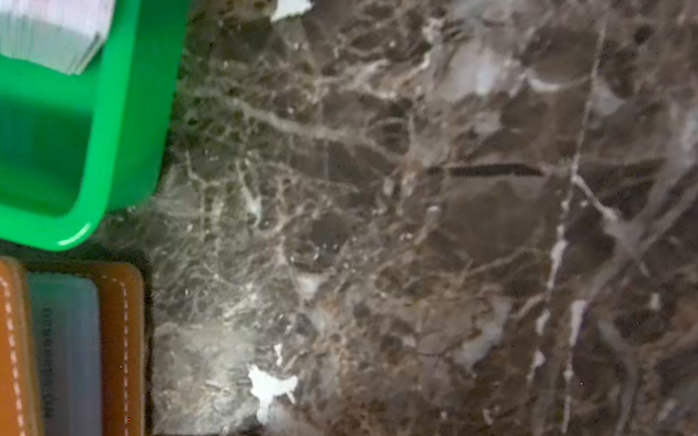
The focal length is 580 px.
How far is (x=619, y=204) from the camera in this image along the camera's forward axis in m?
0.12

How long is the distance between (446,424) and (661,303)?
0.149ft

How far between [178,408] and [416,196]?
72 millimetres

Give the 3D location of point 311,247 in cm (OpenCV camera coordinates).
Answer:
(-0.9, 0.7, 13.0)

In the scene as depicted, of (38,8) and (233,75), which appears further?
(233,75)

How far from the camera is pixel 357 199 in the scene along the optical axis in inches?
5.10

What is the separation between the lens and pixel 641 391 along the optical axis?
0.400ft

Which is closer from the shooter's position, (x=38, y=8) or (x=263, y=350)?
(x=38, y=8)

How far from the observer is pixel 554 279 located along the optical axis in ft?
0.41

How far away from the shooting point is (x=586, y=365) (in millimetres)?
123

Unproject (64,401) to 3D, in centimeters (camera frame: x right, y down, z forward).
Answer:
(-6.7, 4.0, 12.3)

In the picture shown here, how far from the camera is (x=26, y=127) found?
138 mm

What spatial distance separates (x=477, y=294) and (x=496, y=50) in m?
0.04

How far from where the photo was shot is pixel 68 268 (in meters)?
0.13

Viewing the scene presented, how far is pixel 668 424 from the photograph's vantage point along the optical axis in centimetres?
12.1

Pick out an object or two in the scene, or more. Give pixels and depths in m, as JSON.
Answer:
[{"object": "counter", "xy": [574, 236], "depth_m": 0.125}]
